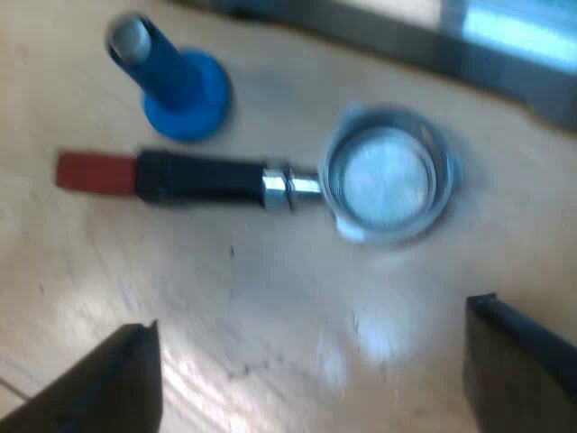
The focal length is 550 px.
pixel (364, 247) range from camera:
28.1 cm
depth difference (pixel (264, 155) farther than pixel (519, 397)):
21.0 cm
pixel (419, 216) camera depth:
24.6 cm
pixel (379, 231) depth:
25.3 cm
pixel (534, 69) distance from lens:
24.7 cm
